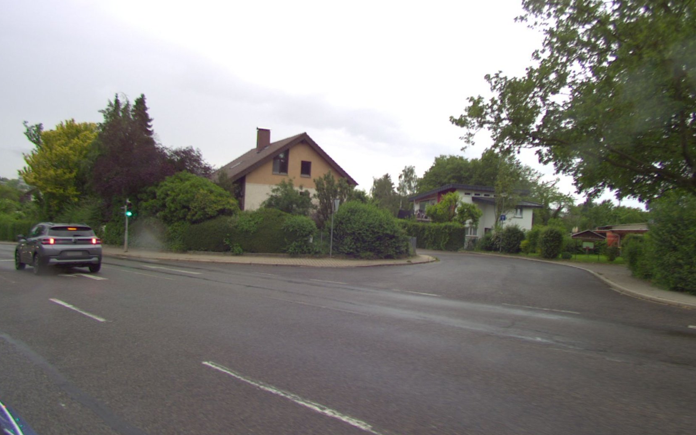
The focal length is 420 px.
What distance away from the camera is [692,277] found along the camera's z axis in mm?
11855

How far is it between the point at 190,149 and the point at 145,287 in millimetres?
22038

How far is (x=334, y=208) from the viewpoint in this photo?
82.0 ft

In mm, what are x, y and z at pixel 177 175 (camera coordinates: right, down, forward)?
(-10850, -2585, 26731)

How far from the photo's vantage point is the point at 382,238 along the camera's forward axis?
2246 centimetres

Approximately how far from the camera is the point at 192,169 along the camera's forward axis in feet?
95.9

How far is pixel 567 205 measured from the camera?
7358cm

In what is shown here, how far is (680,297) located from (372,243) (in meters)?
13.4

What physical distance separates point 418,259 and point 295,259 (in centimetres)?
905

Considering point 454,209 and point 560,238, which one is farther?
point 454,209

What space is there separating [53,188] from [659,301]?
43246mm

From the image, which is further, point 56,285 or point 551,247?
point 551,247

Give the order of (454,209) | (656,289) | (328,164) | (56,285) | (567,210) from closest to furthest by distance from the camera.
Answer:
(56,285) < (656,289) < (328,164) < (454,209) < (567,210)

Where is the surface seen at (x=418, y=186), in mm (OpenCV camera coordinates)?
(12027, -5055, 71330)

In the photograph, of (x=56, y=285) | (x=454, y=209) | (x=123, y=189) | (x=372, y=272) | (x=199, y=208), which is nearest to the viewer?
(x=56, y=285)

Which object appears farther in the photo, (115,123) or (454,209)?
(454,209)

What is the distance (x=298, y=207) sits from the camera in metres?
23.9

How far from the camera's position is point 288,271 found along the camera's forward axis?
1621 cm

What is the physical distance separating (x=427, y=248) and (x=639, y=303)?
28.4 m

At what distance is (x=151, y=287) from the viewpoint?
1063 centimetres

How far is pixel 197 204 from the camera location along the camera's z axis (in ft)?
75.2

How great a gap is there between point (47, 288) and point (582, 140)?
18.2 meters

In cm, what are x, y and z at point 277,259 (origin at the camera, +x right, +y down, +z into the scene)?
(-342, 201, 2054)
